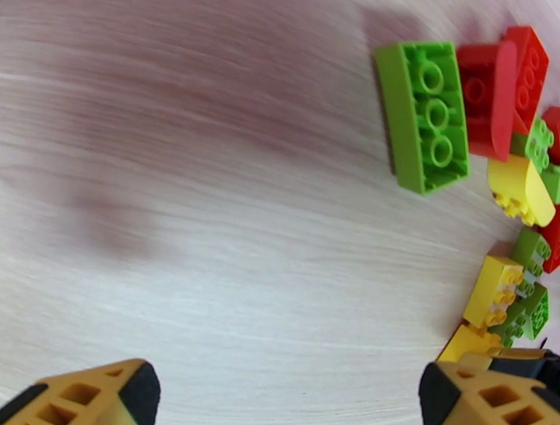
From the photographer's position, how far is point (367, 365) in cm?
18.3

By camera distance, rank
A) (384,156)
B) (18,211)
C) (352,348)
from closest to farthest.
(18,211)
(384,156)
(352,348)

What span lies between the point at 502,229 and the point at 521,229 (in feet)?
0.107

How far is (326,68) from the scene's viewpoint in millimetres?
125

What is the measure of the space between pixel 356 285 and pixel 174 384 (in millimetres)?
106

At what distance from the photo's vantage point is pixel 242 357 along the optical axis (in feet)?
0.500

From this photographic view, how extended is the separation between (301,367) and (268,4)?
0.175 m

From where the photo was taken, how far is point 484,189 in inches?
6.82

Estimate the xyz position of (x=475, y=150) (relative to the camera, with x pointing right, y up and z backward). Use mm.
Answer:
(98, 32, -144)

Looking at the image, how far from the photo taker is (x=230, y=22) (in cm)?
10.9

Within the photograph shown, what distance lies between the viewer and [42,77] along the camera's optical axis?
91 millimetres

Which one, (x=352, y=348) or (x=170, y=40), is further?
(x=352, y=348)

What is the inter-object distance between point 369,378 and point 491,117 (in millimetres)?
168

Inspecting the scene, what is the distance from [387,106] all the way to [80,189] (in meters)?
0.129

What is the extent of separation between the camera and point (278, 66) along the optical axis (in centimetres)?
11.9

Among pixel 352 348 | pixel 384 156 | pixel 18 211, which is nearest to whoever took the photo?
pixel 18 211

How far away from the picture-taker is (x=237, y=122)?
12.1 cm

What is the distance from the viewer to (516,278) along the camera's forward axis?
0.600 ft

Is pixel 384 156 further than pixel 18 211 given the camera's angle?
Yes

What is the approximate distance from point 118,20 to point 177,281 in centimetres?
10.8

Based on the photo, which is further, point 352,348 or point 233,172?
point 352,348

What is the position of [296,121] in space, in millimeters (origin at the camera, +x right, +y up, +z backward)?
(6, 36, -128)

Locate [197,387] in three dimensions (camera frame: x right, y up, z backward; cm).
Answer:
(-4.3, -9.0, -15.0)
